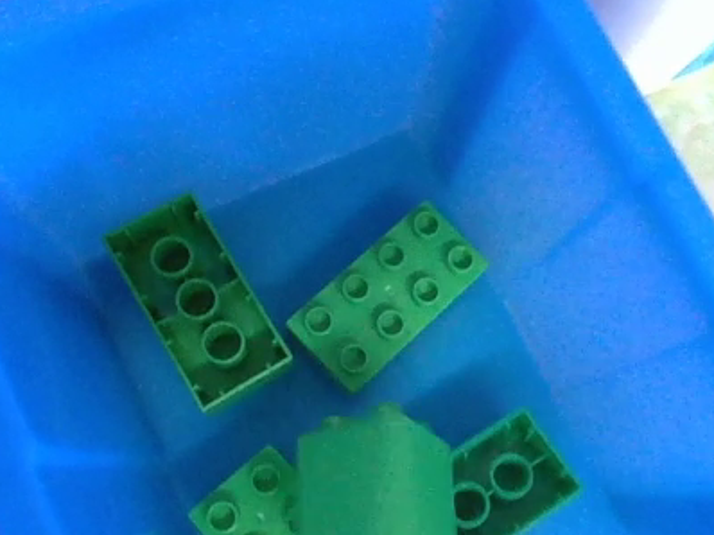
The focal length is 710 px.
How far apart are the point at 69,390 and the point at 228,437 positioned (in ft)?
0.254

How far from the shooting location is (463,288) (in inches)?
9.19

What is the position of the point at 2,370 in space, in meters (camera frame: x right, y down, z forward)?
(-0.063, 0.019, 0.129)

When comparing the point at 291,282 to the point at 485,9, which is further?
the point at 291,282

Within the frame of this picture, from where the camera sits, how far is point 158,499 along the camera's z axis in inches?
7.76

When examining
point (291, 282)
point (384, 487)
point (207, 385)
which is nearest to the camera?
point (384, 487)

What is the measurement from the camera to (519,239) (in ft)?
0.711

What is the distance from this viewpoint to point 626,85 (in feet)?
0.510

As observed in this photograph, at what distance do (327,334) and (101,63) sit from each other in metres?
0.103

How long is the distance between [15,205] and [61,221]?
0.071 ft

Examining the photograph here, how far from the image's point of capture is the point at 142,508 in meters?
0.176

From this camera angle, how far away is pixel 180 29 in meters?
0.165

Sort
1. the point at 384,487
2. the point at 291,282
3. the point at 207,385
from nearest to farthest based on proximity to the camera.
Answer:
the point at 384,487, the point at 207,385, the point at 291,282

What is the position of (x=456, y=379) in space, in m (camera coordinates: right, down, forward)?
(0.035, 0.039, 0.242)

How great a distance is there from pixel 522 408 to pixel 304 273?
88 millimetres

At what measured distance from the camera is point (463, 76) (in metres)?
0.208

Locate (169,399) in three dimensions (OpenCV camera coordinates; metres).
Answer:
(-0.061, 0.044, 0.234)

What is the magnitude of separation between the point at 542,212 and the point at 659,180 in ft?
0.162

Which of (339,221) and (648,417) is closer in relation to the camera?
(648,417)

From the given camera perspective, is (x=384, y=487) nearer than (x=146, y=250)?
Yes

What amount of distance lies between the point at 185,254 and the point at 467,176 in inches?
3.72

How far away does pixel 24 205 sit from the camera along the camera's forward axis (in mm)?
194

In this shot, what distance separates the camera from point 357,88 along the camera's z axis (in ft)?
0.731
